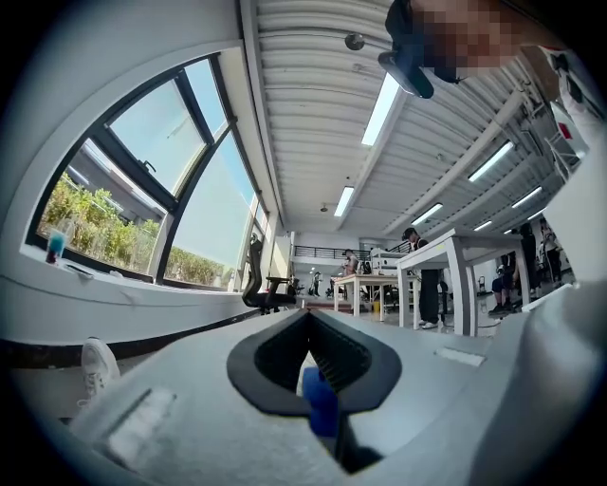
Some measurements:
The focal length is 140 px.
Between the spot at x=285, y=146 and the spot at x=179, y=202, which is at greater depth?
the spot at x=285, y=146
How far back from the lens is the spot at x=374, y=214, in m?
4.19 m
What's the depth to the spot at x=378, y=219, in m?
4.41 m
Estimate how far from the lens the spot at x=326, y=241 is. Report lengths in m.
5.18 m
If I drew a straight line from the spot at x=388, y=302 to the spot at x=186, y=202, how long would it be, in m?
4.79 m
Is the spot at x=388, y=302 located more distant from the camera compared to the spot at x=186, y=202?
yep
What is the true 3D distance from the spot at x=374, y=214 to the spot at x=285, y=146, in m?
3.23 m
